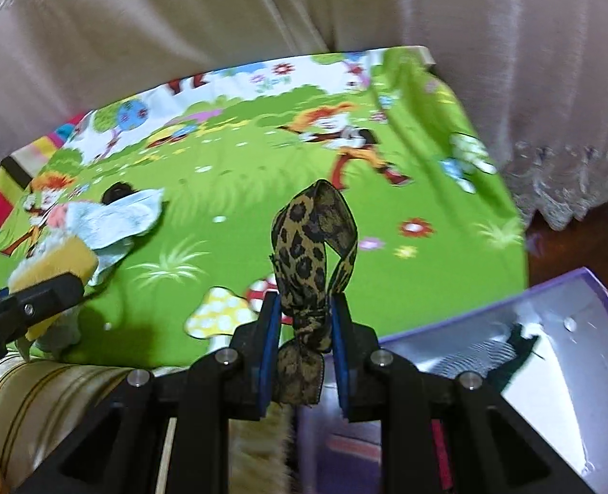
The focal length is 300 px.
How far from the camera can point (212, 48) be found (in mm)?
528

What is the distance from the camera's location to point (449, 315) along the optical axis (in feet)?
0.717

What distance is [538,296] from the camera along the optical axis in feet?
0.696

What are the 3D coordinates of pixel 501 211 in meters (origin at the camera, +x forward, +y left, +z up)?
(0.270, -0.216, 0.034)

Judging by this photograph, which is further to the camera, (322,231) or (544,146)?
(544,146)

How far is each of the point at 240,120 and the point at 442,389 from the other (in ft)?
1.788

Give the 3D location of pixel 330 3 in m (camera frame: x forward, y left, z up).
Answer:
(0.459, -0.055, 0.505)

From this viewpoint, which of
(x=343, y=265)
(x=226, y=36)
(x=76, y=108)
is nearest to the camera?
(x=343, y=265)

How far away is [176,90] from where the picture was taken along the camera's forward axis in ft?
1.926

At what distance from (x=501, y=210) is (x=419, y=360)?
0.183 m

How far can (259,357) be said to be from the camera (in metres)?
0.082

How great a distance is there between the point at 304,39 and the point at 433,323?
2.054 feet

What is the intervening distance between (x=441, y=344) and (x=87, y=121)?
2.934 feet

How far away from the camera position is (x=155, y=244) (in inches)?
12.58

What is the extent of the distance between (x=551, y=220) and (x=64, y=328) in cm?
132.6

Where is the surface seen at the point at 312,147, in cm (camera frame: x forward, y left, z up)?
(40.5, -1.3, 14.2)

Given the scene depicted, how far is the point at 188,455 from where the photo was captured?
0.151 ft

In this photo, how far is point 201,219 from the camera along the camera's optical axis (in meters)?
0.338

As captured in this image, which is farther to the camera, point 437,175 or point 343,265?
point 437,175

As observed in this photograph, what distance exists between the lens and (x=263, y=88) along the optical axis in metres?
0.582

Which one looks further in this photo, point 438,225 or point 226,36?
point 226,36

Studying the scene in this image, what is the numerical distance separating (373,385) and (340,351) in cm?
1.8

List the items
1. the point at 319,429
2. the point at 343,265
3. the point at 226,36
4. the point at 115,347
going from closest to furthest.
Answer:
the point at 343,265, the point at 319,429, the point at 115,347, the point at 226,36
